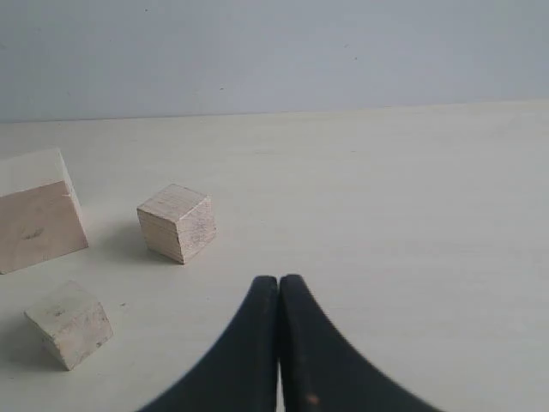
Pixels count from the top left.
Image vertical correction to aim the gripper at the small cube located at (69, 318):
Down
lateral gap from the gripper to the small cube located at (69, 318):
Left 14 cm
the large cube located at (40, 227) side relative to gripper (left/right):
Left
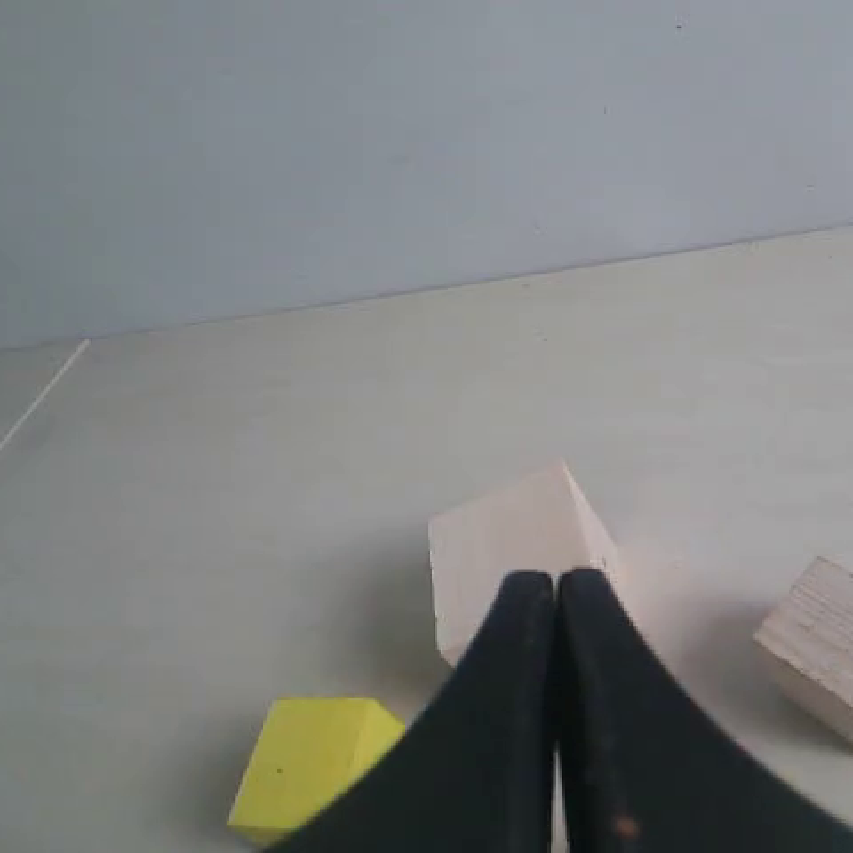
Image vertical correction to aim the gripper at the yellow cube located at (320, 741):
Down
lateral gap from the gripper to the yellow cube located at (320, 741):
Left 11 cm
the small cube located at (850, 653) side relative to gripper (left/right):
Right
